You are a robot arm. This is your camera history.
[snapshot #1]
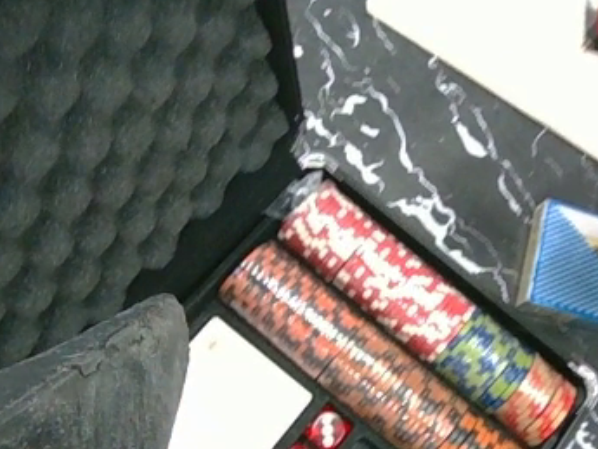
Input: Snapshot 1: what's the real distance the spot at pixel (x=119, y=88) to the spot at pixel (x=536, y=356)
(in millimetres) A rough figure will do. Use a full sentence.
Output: The estimated distance from the spot at pixel (x=536, y=356) to the spot at pixel (x=119, y=88) is 241 millimetres.
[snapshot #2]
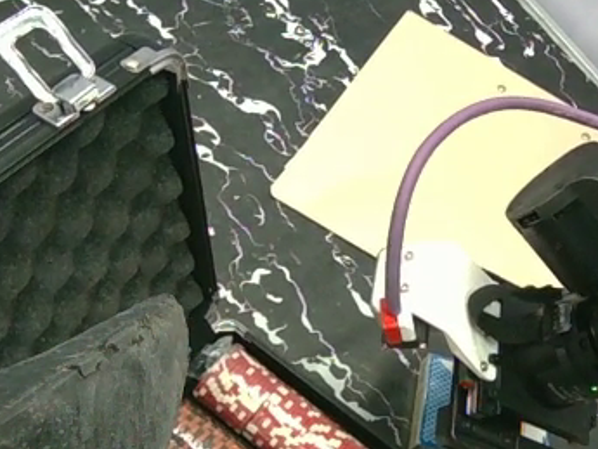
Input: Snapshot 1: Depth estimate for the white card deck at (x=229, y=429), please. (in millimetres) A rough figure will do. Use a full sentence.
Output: The white card deck at (x=229, y=429) appears at a camera distance of 377 millimetres.
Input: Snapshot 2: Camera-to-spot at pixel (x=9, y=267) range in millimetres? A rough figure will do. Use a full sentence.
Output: The spot at pixel (x=9, y=267) appears at a camera distance of 325 millimetres.
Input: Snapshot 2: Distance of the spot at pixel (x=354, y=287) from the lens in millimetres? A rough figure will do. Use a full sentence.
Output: The range from the camera to the spot at pixel (x=354, y=287) is 550 millimetres.
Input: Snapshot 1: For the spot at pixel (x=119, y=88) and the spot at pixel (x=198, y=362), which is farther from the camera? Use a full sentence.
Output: Comparing the spot at pixel (x=198, y=362) and the spot at pixel (x=119, y=88), the more distant object is the spot at pixel (x=198, y=362).
